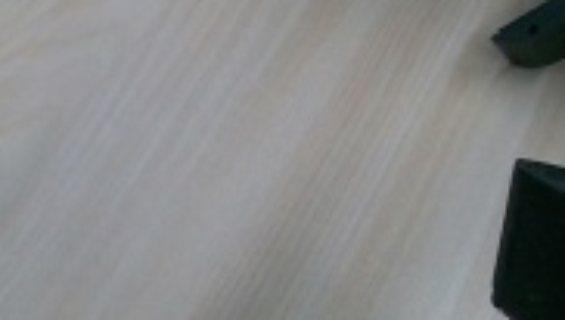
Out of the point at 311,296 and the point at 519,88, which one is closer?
the point at 311,296

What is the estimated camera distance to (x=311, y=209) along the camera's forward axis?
0.20 meters

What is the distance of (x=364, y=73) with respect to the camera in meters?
0.22

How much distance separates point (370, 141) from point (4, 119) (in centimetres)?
11.1

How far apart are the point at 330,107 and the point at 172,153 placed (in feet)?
0.17

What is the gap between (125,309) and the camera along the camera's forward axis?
0.17m

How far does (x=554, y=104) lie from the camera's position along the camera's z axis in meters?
0.23

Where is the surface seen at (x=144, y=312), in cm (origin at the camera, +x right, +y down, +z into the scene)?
(-3.6, 4.0, 17.3)

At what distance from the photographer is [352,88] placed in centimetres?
22.1

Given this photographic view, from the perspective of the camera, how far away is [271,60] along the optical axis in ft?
0.72

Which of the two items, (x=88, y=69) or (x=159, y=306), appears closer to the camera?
(x=159, y=306)

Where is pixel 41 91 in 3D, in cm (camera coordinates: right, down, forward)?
(-7.5, -2.1, 20.1)

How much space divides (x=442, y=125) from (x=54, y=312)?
0.13 metres

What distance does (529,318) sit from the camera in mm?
95

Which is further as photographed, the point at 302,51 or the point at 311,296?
the point at 302,51

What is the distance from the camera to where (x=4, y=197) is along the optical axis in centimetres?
18.2

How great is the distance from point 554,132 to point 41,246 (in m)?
0.16

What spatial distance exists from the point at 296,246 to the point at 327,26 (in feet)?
0.27

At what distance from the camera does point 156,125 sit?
202 mm

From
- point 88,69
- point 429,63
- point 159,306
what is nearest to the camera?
point 159,306

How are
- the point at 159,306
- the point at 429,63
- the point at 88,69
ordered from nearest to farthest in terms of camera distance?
the point at 159,306, the point at 88,69, the point at 429,63

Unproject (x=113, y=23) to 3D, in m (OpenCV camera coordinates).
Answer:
(-0.057, -0.046, 0.219)
